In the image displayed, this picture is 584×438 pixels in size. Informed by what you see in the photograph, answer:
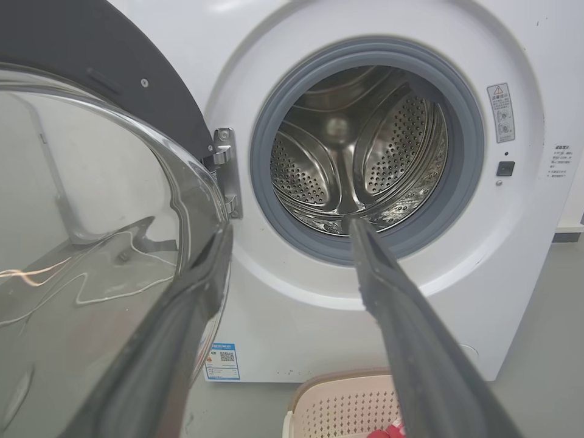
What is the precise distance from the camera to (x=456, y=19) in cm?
34.8

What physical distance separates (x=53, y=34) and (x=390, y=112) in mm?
675

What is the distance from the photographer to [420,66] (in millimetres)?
373

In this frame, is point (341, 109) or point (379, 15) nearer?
point (379, 15)

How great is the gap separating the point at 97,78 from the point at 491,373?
2.617 feet

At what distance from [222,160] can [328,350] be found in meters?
0.408

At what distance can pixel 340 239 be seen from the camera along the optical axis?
0.526 m

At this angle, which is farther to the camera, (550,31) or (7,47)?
(550,31)

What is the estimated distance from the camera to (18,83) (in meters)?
0.191

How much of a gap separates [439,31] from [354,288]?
0.404 m

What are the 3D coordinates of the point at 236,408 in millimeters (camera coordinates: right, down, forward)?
(-115, 390, 620)

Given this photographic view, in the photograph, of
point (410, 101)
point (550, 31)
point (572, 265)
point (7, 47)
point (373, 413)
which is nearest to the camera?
point (7, 47)

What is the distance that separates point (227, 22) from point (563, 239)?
4.561ft

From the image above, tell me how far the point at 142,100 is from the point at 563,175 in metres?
0.550

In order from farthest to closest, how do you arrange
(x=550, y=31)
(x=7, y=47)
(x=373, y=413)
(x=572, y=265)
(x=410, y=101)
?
1. (x=572, y=265)
2. (x=410, y=101)
3. (x=373, y=413)
4. (x=550, y=31)
5. (x=7, y=47)

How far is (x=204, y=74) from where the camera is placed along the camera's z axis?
37.8cm

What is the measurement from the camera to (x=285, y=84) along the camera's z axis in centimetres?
39.6

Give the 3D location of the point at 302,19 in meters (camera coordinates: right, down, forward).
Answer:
(0.013, -0.247, 0.359)

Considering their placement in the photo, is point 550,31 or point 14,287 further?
point 550,31

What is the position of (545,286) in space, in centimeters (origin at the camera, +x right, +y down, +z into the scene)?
(78.0, 21.0, 89.1)

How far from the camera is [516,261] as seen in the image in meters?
0.475

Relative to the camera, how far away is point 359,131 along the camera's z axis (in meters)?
0.774

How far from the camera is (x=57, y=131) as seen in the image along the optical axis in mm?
208
